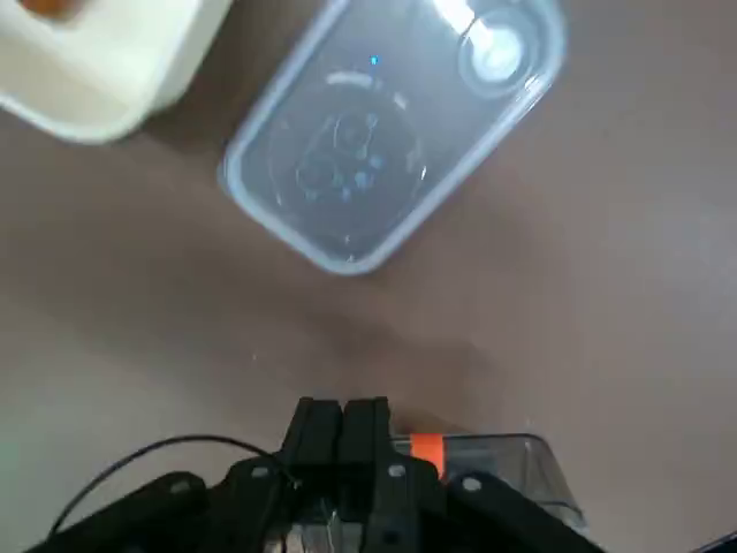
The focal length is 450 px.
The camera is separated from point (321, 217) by 27.8 centimetres.
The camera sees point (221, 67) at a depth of 23.9 centimetres.
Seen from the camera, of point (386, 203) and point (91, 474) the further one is point (91, 474).
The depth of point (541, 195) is 26.9 centimetres.
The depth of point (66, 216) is 28.0 centimetres.
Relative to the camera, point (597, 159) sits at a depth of 25.9 centimetres.
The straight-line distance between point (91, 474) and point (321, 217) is 32.8 centimetres.
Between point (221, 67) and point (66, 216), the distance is 14.1 centimetres.
